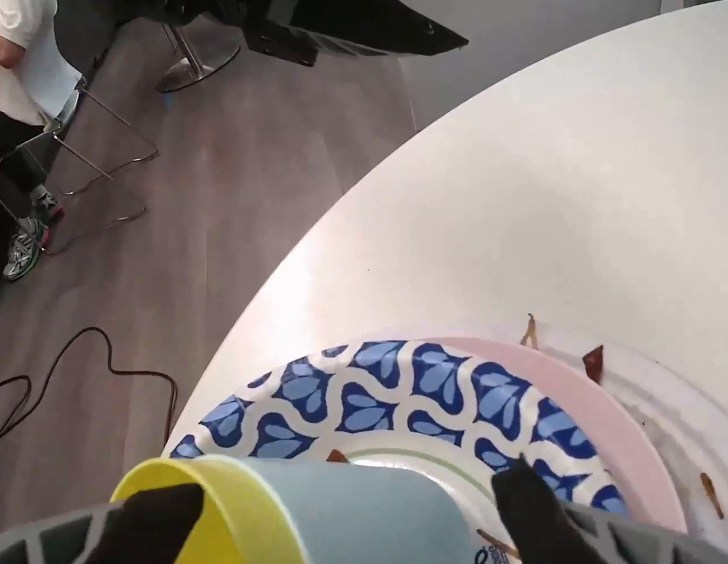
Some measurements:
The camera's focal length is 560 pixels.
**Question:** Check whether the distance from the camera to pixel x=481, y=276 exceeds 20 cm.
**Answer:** yes

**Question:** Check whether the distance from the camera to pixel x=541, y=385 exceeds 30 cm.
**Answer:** no

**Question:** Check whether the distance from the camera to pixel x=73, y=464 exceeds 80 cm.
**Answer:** yes

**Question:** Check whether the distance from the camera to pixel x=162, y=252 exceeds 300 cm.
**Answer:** no

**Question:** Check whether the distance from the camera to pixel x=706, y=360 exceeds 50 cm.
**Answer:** no

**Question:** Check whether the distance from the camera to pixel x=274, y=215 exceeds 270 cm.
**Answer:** no

